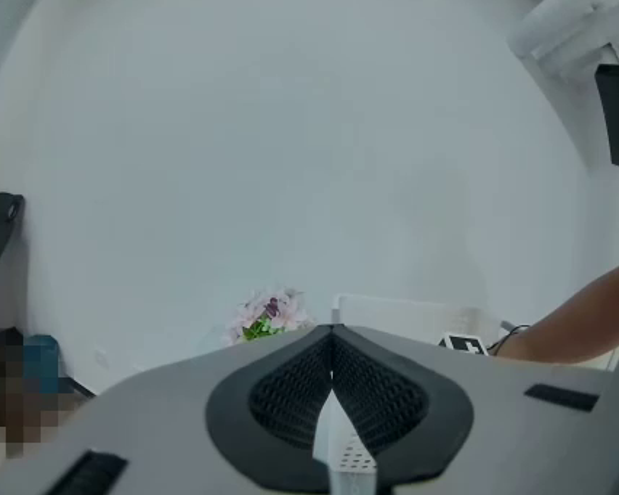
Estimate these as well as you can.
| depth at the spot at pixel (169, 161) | 60.0 cm |
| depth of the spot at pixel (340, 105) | 55.9 cm |
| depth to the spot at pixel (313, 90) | 55.6 cm |
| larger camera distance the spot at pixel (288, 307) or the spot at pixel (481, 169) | the spot at pixel (481, 169) |
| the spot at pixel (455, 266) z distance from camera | 61.4 cm |
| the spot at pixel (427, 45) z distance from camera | 50.8 cm |
